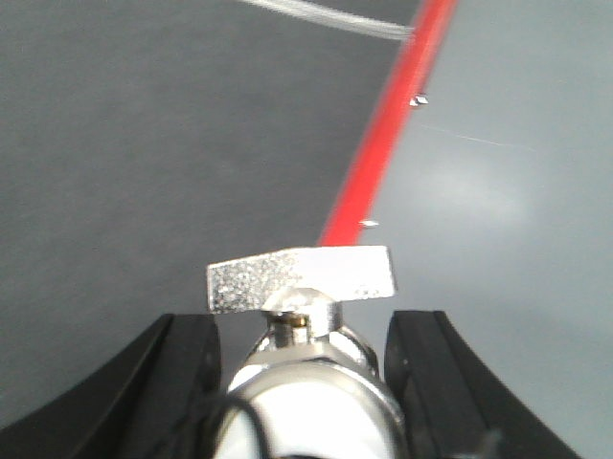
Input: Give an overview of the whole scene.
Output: A shiny metal fitting with a flat rectangular top is at the bottom of the view, between dark gripper fingers. Behind it, a long red strip runs diagonally between a dark grey surface on the left and a smooth, lighter grey area on the right. A pale band crosses the dark surface near the top.
Input: how far away is the flat rectangular handle seen at (302, 277) from the camera in this shot
Answer in a sentence.
Output: From the viewpoint of this photo, the flat rectangular handle seen at (302, 277) is 13.8 centimeters away.
Input: Report the depth value at the spot seen at (145, 144). Answer in a sentence.
Output: The picture puts the spot seen at (145, 144) at a depth of 52.8 centimeters.
Input: What's the depth to the small silvery metal valve seen at (306, 374)? Answer in a sentence.
Output: Measured from the camera, the small silvery metal valve seen at (306, 374) is 9.5 centimeters away.
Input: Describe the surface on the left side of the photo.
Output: It is a flat, dark grey surface with a plain, matte look.
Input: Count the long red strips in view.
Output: Just one.
